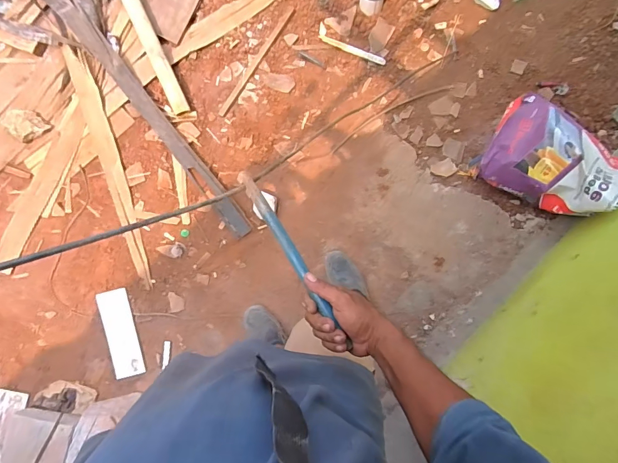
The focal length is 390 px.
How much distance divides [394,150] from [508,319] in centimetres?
69.3

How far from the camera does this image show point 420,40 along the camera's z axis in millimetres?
1438

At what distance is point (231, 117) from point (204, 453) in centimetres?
127.4

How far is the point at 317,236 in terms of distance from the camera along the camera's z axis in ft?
4.453

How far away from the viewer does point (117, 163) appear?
138.8cm

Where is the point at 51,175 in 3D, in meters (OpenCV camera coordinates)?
(-0.865, -0.187, 1.380)

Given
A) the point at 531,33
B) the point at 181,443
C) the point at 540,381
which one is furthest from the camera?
the point at 531,33

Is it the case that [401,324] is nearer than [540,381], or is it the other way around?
[540,381]

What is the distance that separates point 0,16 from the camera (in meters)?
1.413

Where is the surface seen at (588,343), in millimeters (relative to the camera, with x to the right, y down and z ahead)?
(626, 250, 812)

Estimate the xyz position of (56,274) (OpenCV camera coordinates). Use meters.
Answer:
(-0.824, 0.142, 1.334)

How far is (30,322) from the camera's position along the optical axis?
132.8 cm

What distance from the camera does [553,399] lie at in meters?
0.768

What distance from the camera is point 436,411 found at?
45.6cm

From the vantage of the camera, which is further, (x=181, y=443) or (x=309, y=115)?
(x=309, y=115)

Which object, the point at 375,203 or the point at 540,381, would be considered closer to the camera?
the point at 540,381

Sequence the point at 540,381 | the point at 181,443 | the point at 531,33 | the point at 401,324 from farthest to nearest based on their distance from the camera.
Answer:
the point at 531,33 → the point at 401,324 → the point at 540,381 → the point at 181,443

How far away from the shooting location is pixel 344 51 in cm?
144.1

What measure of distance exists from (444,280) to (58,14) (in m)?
1.605

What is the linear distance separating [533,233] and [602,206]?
10.08 inches

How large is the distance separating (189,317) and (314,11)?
47.32 inches

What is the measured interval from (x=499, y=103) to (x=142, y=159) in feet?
4.300

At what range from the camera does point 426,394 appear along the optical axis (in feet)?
1.545
